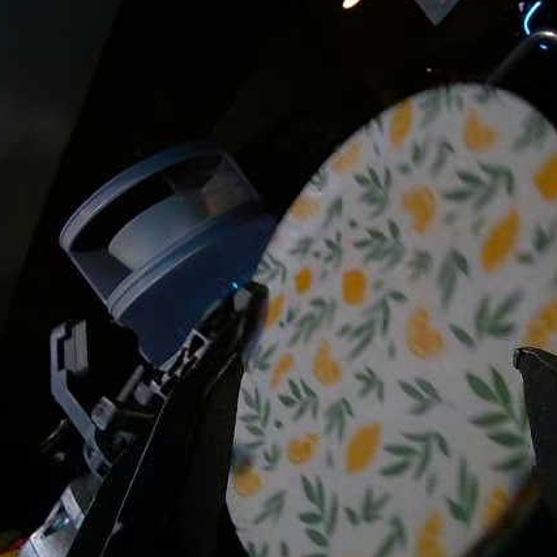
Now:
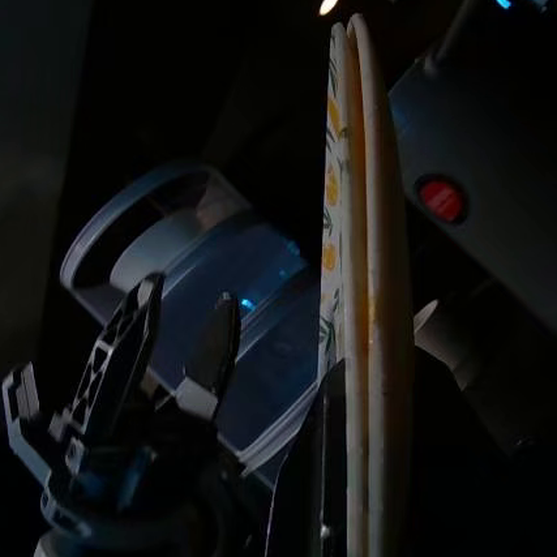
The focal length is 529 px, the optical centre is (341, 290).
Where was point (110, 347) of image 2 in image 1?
moved
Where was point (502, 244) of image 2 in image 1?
hidden
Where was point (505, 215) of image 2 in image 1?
hidden
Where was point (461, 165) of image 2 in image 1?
hidden
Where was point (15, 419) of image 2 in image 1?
moved
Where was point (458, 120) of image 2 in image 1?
hidden
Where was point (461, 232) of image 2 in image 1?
hidden
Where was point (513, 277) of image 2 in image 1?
hidden
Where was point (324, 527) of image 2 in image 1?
on the gripper
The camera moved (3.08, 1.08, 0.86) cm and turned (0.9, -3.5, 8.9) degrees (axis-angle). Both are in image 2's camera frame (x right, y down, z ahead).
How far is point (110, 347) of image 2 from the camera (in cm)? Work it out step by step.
Same point in image 1: it moved, so can't triangulate
Depth ≈ 21.6 cm
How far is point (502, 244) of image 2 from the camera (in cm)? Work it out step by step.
Same point in image 1: hidden, so can't triangulate
Depth ≈ 41.1 cm
